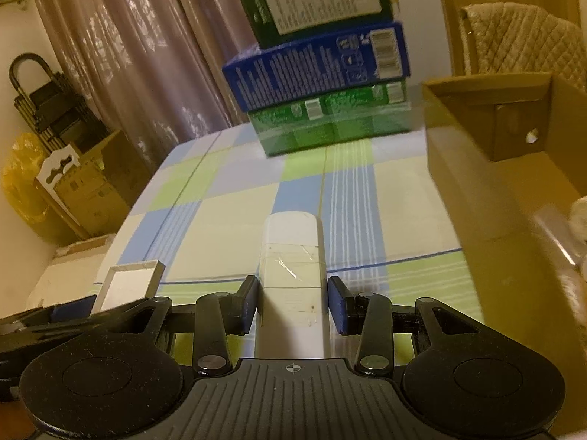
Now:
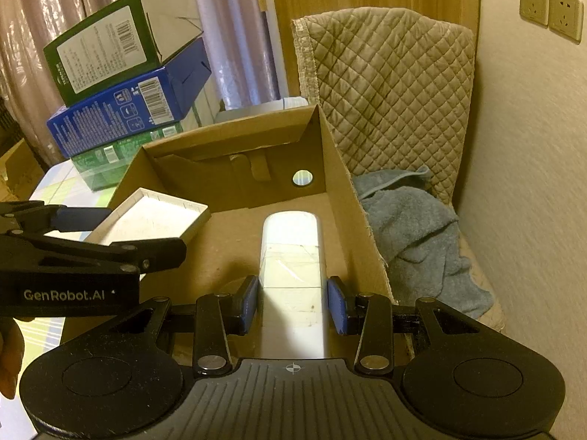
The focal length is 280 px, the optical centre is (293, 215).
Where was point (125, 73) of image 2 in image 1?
[352, 20]
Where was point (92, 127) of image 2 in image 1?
[297, 75]
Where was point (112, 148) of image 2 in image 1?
[317, 102]
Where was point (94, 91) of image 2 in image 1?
[308, 34]
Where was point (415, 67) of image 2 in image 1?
[550, 57]
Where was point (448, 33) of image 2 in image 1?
[567, 29]
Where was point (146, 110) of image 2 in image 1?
[373, 62]
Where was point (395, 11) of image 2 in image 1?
[532, 8]
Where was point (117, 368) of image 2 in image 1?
on the gripper
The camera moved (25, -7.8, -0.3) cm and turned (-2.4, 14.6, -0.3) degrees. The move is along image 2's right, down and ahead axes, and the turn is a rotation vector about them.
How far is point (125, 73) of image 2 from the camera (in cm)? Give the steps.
Same point in image 1: (352, 20)
Lens distortion: too large to triangulate
Estimated depth ≈ 31.3 cm
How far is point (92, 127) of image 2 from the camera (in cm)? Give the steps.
Same point in image 1: (297, 75)
Lens distortion: too large to triangulate
Estimated depth ≈ 36.5 cm
